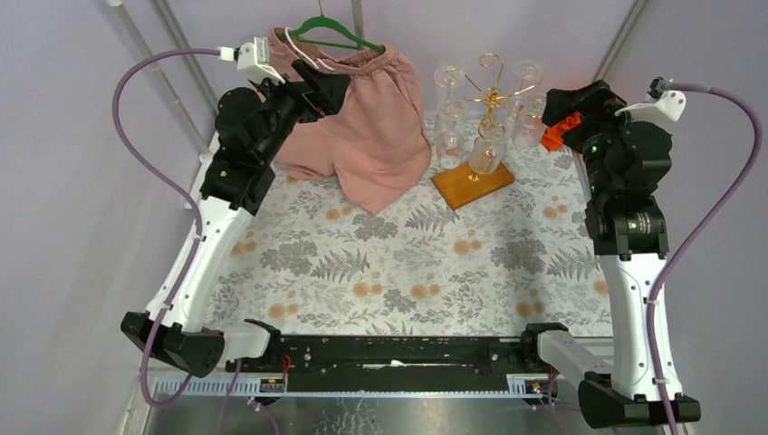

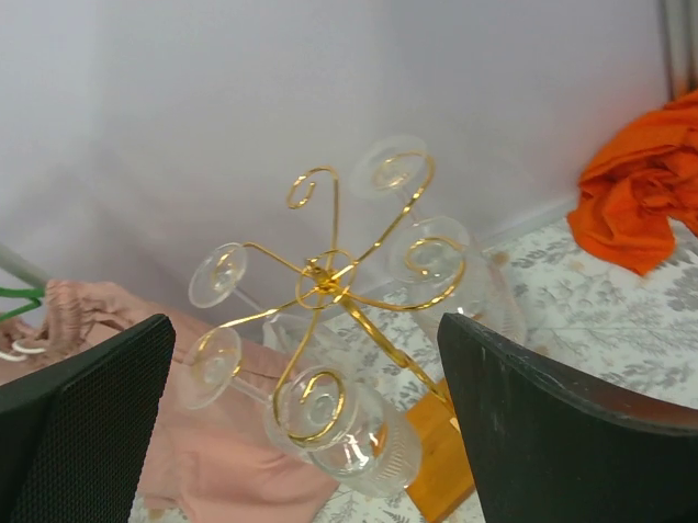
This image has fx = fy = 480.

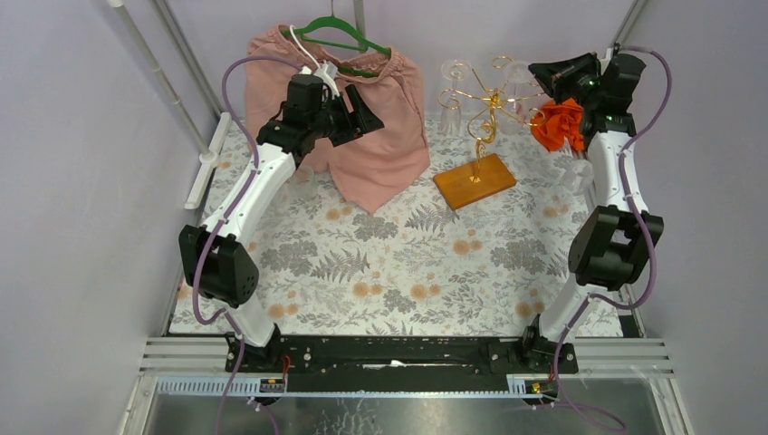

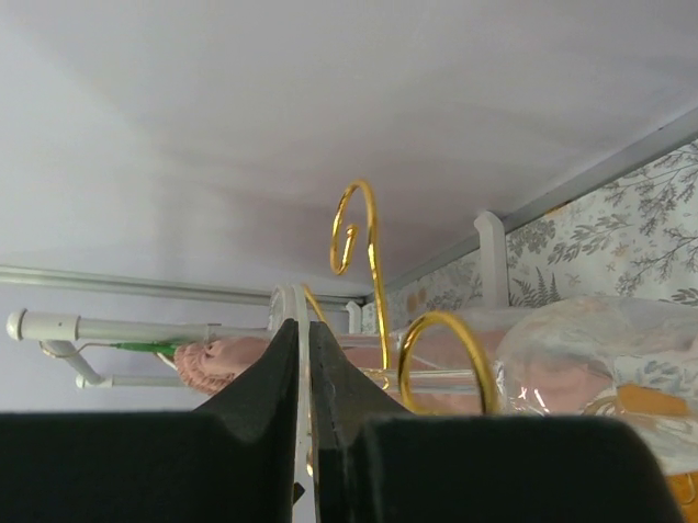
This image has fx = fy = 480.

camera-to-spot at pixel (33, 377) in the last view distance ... 85 cm
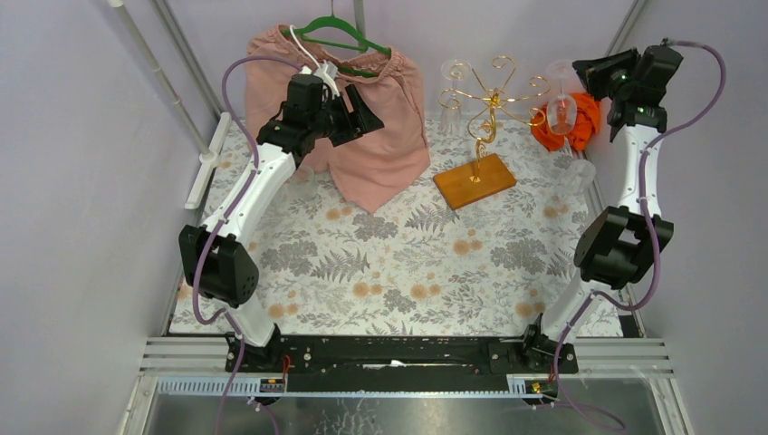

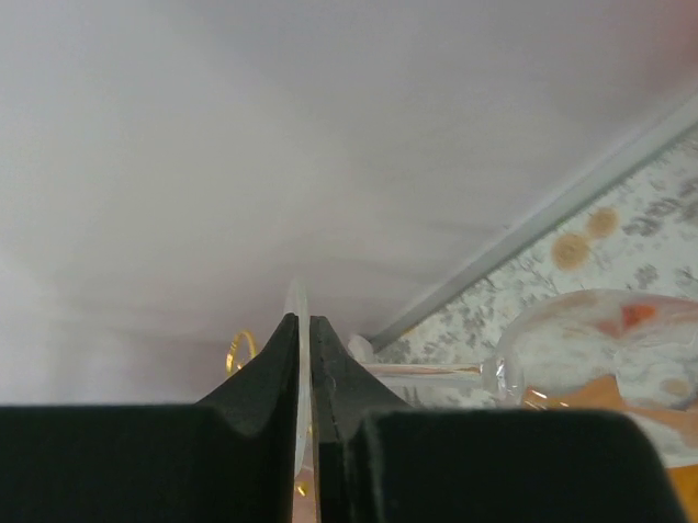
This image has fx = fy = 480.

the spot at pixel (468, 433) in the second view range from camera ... 13 cm
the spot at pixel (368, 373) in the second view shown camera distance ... 71 cm
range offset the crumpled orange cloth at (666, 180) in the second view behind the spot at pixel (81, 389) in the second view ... 52 cm
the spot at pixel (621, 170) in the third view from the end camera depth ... 49 cm
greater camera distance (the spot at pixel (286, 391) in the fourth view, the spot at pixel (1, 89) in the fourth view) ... the spot at pixel (1, 89) in the fourth view
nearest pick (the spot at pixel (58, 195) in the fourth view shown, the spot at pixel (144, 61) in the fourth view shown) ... the spot at pixel (144, 61) in the fourth view shown
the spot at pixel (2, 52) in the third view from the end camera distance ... 35 cm
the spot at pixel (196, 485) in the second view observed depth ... 63 cm
